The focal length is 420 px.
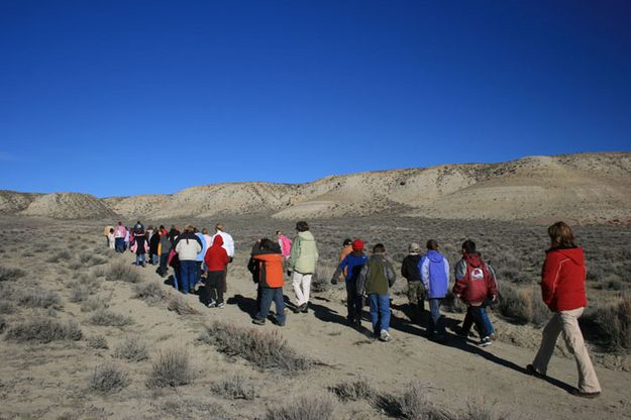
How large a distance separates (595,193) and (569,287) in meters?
73.8

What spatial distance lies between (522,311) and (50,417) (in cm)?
792

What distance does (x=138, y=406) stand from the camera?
4.18 m

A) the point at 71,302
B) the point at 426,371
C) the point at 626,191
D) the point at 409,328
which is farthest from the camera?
the point at 626,191

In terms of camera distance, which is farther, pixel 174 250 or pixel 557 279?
pixel 174 250

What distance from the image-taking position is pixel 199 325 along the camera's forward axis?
299 inches

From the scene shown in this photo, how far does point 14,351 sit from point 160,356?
6.71 ft

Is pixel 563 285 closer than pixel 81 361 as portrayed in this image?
Yes

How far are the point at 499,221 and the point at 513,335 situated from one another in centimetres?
5707

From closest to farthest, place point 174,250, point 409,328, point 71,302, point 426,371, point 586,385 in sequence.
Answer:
point 586,385 < point 426,371 < point 409,328 < point 71,302 < point 174,250

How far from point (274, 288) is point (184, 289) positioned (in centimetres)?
432

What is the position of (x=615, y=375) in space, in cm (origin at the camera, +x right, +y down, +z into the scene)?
(395, 217, 550)

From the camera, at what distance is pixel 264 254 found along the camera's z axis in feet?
25.4

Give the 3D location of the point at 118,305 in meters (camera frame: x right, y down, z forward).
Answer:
(-4.41, 2.14, 9.37)

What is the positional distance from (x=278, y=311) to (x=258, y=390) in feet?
10.4

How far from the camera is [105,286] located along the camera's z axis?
11.7m

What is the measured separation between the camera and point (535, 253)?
65.3 ft

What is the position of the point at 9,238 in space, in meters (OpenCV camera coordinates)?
(-21.43, 2.02, 29.28)

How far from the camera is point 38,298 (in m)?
8.78

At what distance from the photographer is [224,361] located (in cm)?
572

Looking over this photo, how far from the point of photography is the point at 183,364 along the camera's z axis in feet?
16.5

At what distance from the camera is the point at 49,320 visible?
6891 millimetres

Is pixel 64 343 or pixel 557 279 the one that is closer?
pixel 557 279
